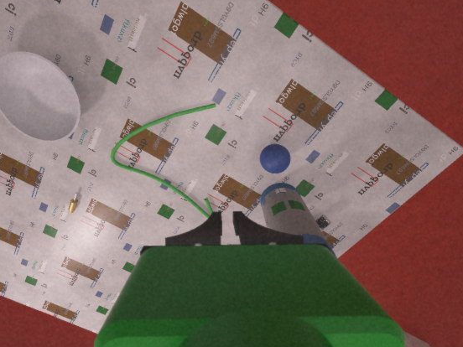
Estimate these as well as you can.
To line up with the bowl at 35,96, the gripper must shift left.
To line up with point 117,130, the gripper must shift left.
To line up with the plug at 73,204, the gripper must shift left.
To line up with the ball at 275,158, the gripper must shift right.
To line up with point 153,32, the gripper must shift left.
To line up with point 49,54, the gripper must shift left.
